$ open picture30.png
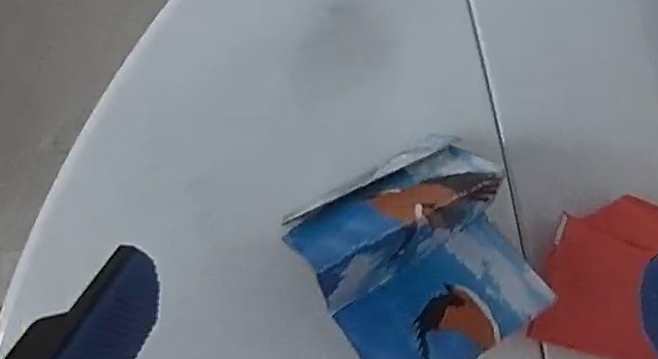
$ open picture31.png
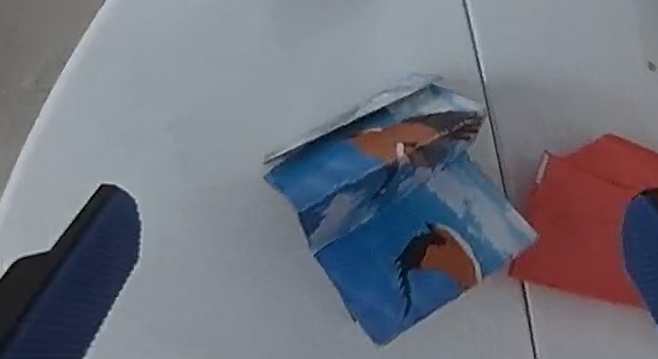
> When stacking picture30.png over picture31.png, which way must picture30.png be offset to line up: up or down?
up
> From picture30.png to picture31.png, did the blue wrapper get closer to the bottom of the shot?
no
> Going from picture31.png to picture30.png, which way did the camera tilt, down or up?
up
